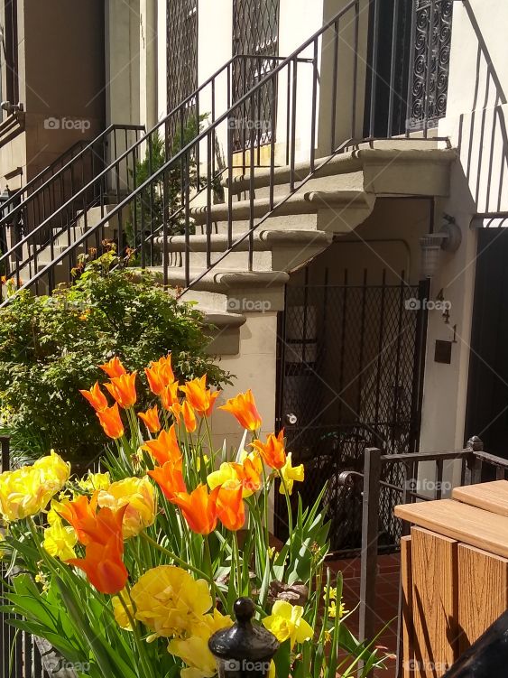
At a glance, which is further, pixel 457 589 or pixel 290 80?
pixel 290 80

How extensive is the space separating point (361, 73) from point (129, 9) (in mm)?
6914

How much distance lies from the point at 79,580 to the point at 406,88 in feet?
19.5

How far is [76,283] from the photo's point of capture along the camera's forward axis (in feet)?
17.9

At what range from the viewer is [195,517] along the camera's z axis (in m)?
1.55

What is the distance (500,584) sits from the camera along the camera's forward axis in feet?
5.66

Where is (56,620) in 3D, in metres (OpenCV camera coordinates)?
(-0.47, 0.66, 1.94)

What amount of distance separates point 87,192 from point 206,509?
11.9 meters

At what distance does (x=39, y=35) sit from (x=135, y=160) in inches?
184

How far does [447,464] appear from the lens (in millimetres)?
6342

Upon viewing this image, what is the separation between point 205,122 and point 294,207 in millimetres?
3698

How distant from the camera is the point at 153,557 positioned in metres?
2.03

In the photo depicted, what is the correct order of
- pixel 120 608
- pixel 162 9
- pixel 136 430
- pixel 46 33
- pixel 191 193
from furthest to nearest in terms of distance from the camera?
pixel 46 33 > pixel 162 9 > pixel 191 193 > pixel 136 430 > pixel 120 608

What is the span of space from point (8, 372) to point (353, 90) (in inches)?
151

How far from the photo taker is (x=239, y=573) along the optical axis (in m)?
1.95

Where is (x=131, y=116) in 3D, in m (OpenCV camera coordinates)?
(-1.80, -3.21, 12.87)

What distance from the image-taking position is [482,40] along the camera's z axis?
5.82m

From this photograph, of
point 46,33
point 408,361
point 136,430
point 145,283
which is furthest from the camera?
point 46,33

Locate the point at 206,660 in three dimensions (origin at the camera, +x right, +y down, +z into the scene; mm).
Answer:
(-83, 557, 1434)

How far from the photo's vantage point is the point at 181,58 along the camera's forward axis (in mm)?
10772

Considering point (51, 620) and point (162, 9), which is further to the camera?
point (162, 9)

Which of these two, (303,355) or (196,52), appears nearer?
(303,355)

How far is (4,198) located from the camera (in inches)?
589
